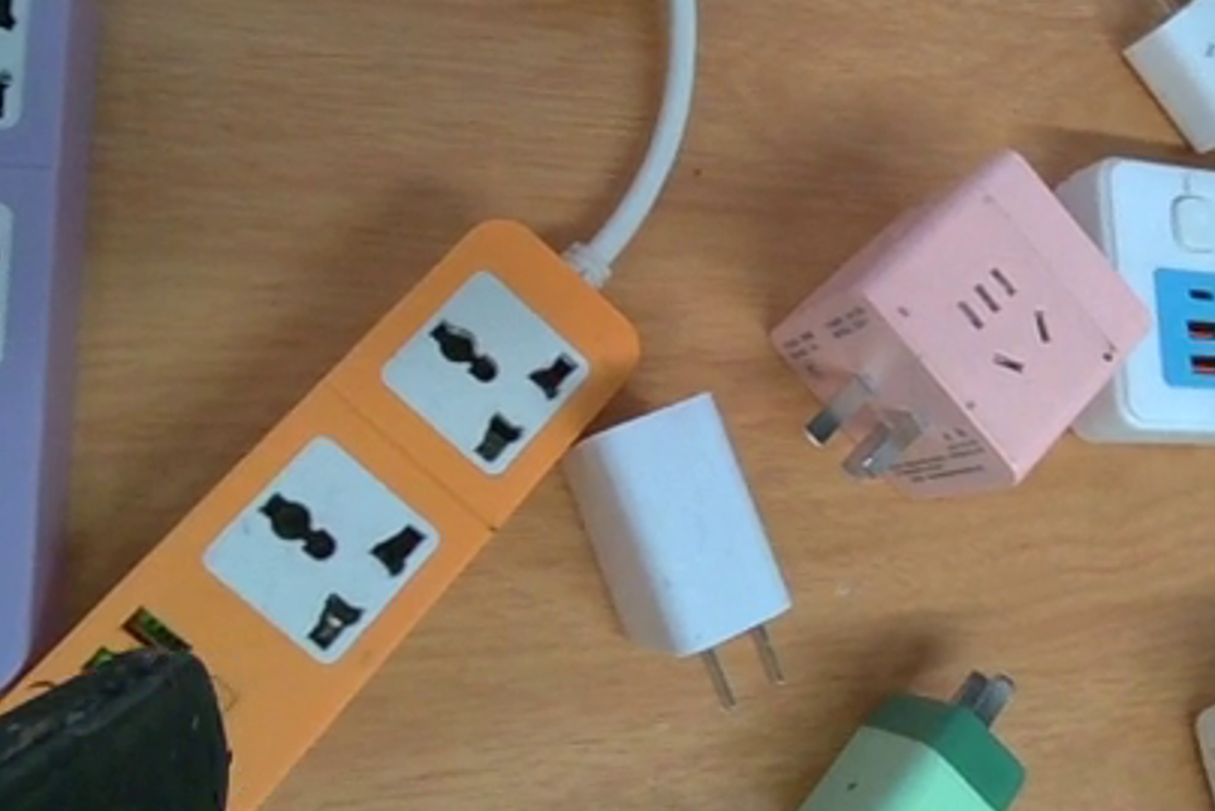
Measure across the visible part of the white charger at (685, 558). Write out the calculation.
True size ≈ 5.1 cm
Edge pixels: (633, 419), (720, 648)
Size in pixels = √((720 - 633)² + (648 - 419)²) = 245 px
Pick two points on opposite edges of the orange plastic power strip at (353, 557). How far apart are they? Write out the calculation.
True size ≈ 4.7 cm
Edge pixels: (247, 458), (417, 616)
Size in pixels = √((417 - 247)² + (616 - 458)²) = 232 px
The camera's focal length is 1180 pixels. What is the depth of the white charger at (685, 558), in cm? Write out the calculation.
Distance from the camera = focal length · true size / size in pixels = 1180 · 5.1 / 245 = 24.6 cm
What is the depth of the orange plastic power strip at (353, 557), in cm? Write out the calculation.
Distance from the camera = focal length · true size / size in pixels = 1180 · 4.7 / 232 = 23.9 cm
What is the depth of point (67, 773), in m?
0.077
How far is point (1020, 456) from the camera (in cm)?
26.9
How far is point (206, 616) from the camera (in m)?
0.228
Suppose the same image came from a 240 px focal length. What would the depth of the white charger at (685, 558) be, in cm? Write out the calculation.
Distance from the camera = focal length · true size / size in pixels = 240 · 5.1 / 245 = 5.0 cm
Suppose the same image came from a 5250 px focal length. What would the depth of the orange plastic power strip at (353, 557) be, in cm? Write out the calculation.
Distance from the camera = focal length · true size / size in pixels = 5250 · 4.7 / 232 = 106.4 cm
